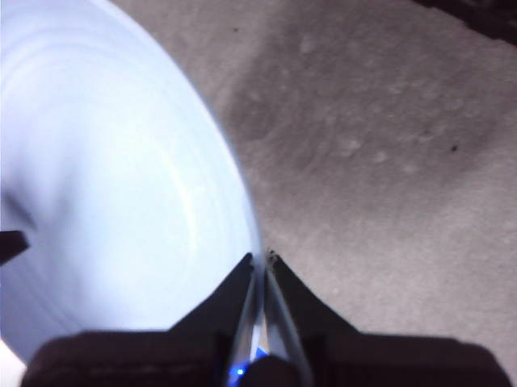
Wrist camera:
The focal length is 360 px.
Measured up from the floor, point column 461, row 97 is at 0 centimeters.
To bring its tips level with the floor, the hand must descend 20 centimeters.
